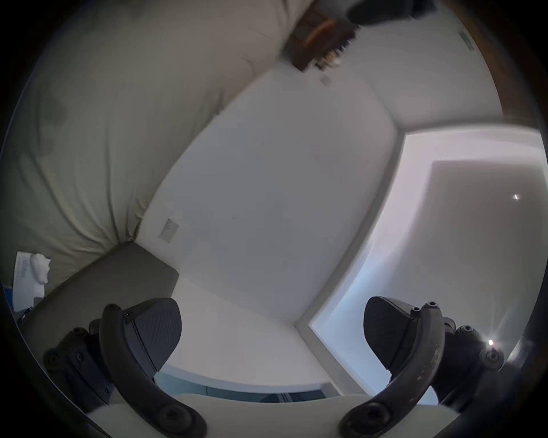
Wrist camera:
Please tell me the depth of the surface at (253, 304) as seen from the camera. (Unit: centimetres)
140.5
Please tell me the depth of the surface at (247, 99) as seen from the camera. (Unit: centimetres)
115.1
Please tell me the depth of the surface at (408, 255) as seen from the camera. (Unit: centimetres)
142.8
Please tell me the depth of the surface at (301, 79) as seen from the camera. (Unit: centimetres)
127.3
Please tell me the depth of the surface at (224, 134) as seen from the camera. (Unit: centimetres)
114.3
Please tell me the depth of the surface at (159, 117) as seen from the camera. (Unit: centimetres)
48.2
